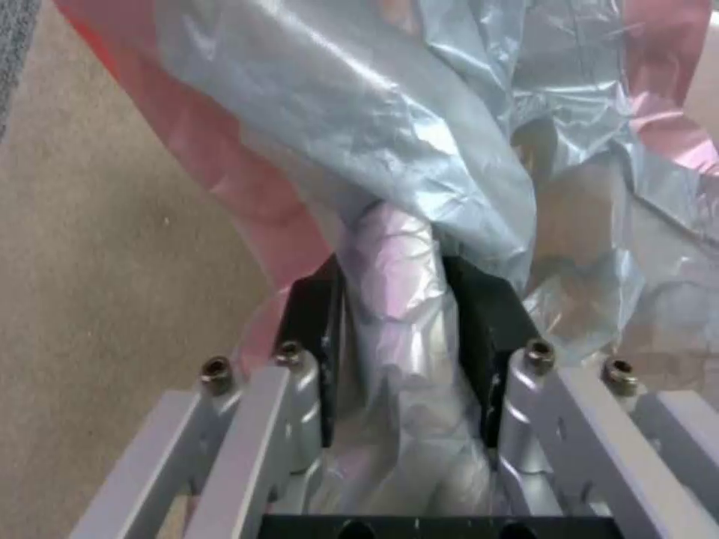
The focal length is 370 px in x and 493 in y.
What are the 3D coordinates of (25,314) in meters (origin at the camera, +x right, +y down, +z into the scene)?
(-0.271, 0.027, 0.292)

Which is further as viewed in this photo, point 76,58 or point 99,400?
point 76,58

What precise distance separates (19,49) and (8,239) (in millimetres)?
140

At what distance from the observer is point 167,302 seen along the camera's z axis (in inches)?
12.70

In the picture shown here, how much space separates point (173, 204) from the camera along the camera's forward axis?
1.124ft

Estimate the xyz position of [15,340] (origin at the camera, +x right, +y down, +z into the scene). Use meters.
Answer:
(-0.273, 0.043, 0.286)

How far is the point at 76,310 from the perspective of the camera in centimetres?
30.2

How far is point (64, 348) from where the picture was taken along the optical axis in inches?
11.56

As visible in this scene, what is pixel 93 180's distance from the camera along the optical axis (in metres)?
0.328

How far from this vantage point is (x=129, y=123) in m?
0.347

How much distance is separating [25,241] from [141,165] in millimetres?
101

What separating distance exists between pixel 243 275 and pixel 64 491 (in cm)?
18.2

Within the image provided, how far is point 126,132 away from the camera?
345mm

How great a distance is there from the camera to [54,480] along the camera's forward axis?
27.3 cm

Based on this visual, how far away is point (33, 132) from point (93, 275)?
11.5cm

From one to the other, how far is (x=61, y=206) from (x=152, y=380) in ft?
0.463

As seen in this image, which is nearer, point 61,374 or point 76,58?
point 61,374

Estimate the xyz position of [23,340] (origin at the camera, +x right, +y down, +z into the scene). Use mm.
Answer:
(-268, 43, 288)

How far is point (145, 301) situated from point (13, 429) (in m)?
0.111

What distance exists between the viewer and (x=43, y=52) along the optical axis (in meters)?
0.340
